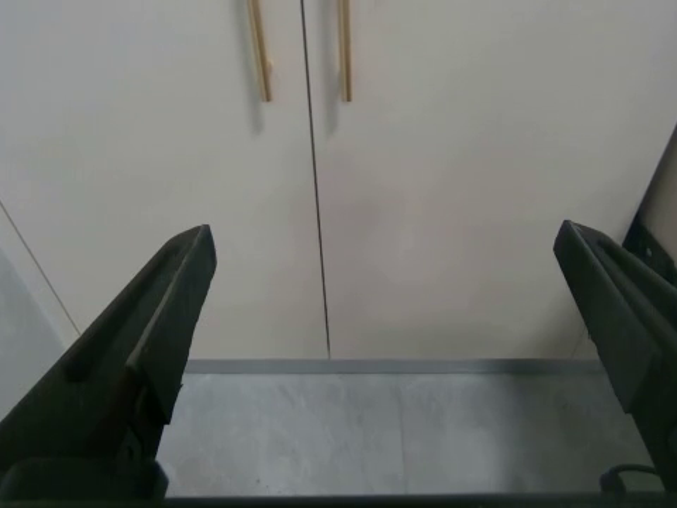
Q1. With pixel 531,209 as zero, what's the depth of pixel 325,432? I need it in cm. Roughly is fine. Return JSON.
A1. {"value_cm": 20}

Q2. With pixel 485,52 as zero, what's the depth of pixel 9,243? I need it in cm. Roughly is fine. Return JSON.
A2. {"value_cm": 16}

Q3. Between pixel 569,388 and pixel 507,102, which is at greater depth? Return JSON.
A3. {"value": "pixel 569,388"}

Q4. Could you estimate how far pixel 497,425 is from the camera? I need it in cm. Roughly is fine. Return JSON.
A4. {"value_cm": 76}

